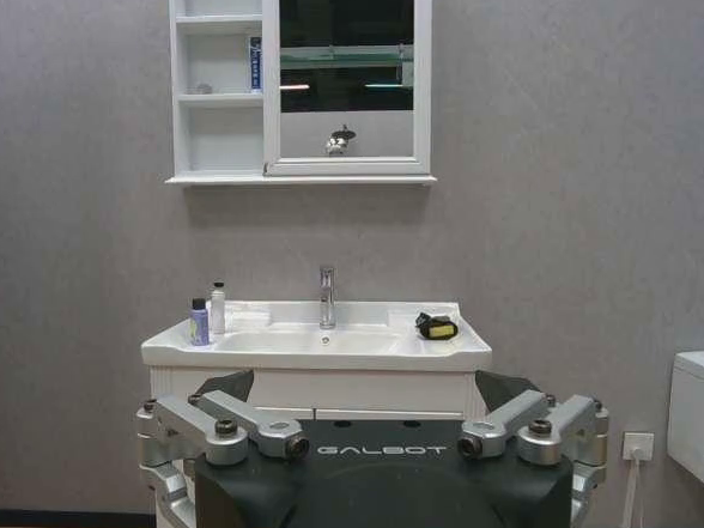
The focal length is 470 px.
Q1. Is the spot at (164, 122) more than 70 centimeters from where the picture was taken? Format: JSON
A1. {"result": true}

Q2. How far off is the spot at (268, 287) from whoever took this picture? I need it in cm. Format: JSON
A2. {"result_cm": 150}

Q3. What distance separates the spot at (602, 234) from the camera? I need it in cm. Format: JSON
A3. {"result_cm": 143}

